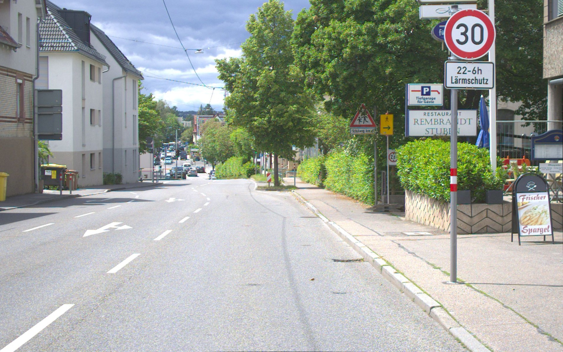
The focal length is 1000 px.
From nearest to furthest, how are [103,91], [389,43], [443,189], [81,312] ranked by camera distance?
[81,312] < [443,189] < [389,43] < [103,91]

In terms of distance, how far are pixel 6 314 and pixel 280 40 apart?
50045 mm

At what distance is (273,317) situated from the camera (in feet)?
33.0

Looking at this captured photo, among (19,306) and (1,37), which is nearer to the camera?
(19,306)

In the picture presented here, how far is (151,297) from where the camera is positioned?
11395mm

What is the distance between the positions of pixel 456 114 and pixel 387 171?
622 centimetres

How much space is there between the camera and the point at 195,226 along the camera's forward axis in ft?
79.3

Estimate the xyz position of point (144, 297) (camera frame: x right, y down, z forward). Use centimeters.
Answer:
(-153, 142, 1140)

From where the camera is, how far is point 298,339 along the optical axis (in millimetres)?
8840

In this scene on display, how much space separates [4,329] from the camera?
9176 millimetres

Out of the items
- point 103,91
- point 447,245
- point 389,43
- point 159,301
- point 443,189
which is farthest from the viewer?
point 103,91

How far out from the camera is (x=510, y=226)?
1929 centimetres

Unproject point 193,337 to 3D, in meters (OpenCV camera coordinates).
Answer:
(-0.77, 1.47, 9.00)

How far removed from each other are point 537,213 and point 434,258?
2438mm

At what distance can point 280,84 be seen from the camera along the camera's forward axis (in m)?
58.2

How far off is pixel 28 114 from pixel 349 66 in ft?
64.5

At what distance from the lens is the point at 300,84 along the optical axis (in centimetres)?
5923

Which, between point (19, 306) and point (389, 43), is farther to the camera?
point (389, 43)

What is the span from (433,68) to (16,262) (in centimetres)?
1543

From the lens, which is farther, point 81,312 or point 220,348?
point 81,312

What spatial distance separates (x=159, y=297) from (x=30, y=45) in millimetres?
32895

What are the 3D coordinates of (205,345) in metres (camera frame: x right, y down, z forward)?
(-0.63, 1.47, 8.61)

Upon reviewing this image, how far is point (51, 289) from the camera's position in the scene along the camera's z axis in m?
12.2
